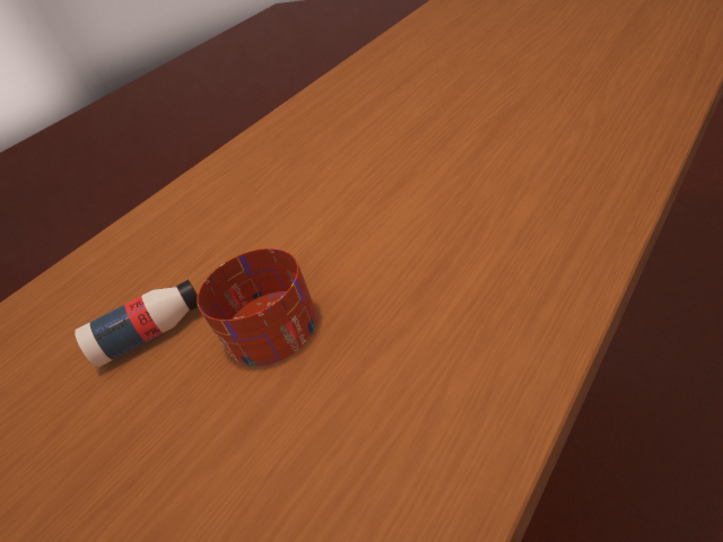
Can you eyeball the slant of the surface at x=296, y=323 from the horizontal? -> 88 deg
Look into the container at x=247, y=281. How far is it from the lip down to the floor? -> 5 cm
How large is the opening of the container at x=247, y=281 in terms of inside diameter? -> 9 cm
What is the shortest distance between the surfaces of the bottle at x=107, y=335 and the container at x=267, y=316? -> 4 cm
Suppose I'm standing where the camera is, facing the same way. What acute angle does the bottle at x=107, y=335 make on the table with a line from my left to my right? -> 29 deg
